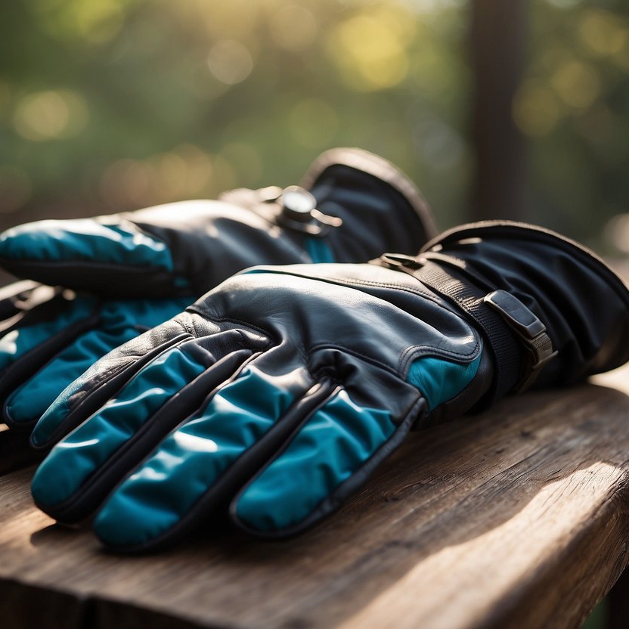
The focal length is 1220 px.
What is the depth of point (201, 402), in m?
0.47
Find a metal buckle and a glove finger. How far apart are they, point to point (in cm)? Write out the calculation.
Metal buckle: pixel (524, 333), depth ≈ 53.9 cm
Glove finger: pixel (207, 456), depth ≈ 43.6 cm
Offset across the image ≈ 14.3 cm
Depth offset = 53.9 − 43.6 = 10.3 cm
Straight-line distance = √(offset across the image² + depth offset²) = √(14.3² + 10.3²) = 17.6 cm
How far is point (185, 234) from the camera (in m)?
0.57
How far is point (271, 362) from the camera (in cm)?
47.3
